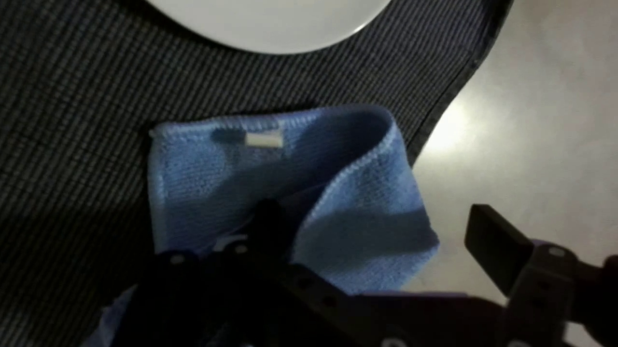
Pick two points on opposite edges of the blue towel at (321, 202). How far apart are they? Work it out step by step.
True size: about 11.0 cm
Opposite edges: (152, 218), (419, 193)
Size in pixels = sqrt((419 - 152)^2 + (218 - 193)^2) = 268 px
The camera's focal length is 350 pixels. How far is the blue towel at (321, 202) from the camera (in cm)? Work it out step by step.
Distance = focal length * true size / size in pixels = 350 * 11.0 / 268 = 14.4 cm
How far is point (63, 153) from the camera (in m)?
0.13
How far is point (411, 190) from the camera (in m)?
0.15
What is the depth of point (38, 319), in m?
0.14
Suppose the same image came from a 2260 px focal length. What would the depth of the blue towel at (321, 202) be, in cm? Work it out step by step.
Distance = focal length * true size / size in pixels = 2260 * 11.0 / 268 = 92.8 cm
